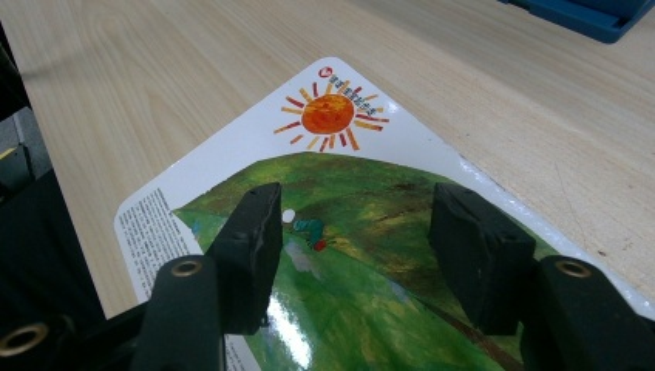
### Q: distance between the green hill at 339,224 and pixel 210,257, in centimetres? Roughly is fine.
Measured in 3D, the distance from the green hill at 339,224 to pixel 210,257 is 6cm.

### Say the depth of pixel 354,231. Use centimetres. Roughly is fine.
The depth of pixel 354,231 is 12cm.

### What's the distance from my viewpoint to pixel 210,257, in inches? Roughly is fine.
The distance between the lens and pixel 210,257 is 3in.

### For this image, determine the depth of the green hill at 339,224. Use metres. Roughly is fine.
The z-distance from the camera to the green hill at 339,224 is 0.12m.

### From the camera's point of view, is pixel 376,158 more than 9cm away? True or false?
True.

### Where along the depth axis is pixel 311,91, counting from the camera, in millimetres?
The z-distance from the camera to pixel 311,91 is 166mm.

